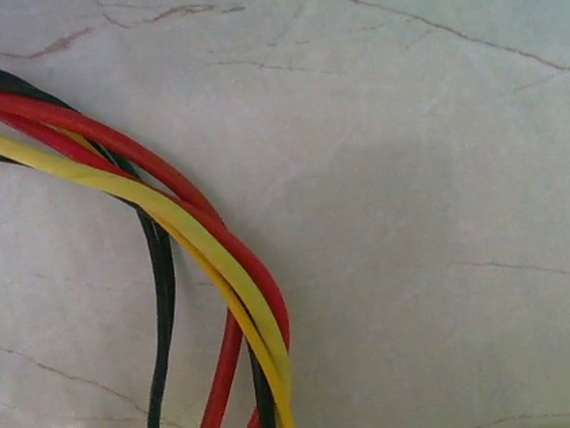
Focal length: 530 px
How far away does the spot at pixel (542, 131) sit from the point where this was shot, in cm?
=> 8.7 cm
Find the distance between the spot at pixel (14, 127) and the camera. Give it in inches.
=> 3.8 in
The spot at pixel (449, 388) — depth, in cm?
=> 8.9 cm
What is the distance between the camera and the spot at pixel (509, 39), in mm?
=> 87 mm
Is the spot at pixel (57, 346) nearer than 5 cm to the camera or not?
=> no
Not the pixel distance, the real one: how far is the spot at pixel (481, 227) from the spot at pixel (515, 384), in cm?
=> 2.8 cm
